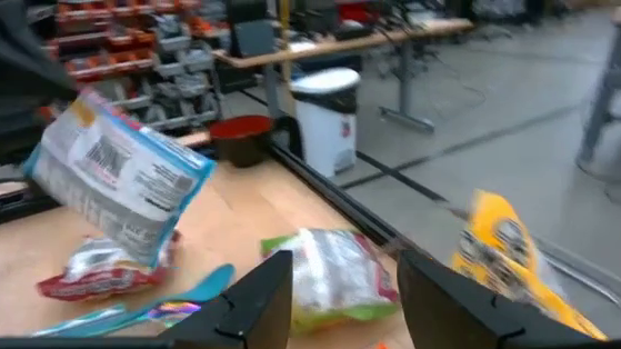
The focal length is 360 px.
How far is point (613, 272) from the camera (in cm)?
143.7
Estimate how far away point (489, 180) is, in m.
2.147
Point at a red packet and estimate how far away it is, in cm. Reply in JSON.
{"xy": [98, 276], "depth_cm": 36.0}
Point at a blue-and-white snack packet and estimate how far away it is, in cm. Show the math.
Location: (117, 177)
Endpoints: (45, 131), (180, 215)
Apparent size = √((180 - 45)² + (215 - 131)²) = 159 px
True size ≈ 12.7 cm
Depth = focal length × true size / apparent size = 360 × 12.7 / 159 = 28.8 cm
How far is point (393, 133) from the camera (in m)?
2.922
